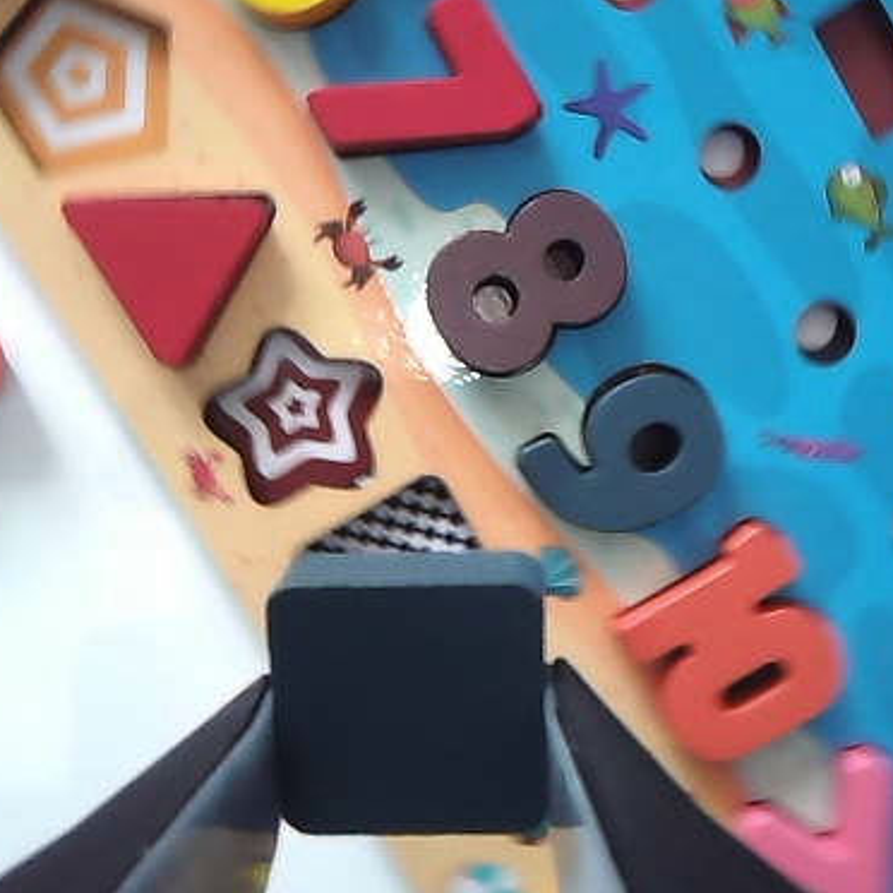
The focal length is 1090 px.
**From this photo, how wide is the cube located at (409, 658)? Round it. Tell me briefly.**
To fit around the cube located at (409, 658), the fingers should spread 3 cm.

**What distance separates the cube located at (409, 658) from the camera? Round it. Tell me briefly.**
The distance from the camera to the cube located at (409, 658) is 11 cm.

